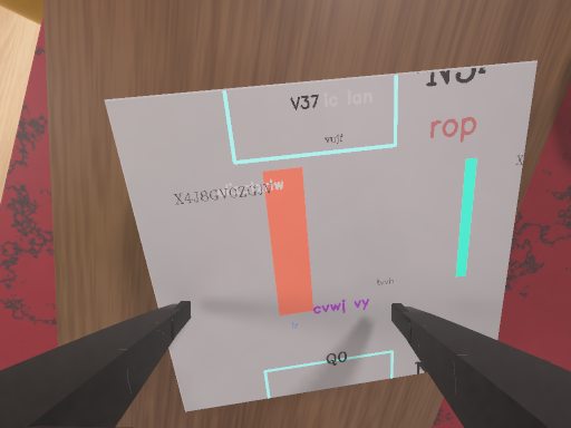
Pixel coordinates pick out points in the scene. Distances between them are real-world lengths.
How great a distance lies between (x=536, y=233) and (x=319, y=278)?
243 millimetres

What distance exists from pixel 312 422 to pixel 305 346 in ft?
0.680

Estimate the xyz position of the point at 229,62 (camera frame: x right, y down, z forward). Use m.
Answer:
(-0.039, -0.104, 0.200)

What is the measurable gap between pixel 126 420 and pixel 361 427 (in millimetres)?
237

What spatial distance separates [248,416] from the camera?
11.47 inches

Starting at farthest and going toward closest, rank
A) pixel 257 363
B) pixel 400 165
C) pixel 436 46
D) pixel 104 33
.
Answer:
pixel 436 46, pixel 104 33, pixel 257 363, pixel 400 165

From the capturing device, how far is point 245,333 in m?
0.151

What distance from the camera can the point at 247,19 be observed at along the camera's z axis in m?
0.194

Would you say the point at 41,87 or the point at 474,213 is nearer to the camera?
the point at 474,213

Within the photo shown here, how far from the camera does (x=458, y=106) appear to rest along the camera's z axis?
0.421 feet

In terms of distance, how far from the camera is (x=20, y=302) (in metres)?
0.235

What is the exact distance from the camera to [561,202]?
0.848ft

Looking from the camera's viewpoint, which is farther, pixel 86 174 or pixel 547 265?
pixel 547 265

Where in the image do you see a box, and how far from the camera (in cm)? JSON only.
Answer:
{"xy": [323, 220], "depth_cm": 13.7}

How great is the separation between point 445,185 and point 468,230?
0.028 meters

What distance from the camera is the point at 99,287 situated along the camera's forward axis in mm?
237

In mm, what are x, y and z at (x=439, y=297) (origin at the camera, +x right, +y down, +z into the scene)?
(83, 44, 156)

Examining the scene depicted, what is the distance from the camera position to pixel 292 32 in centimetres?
19.9
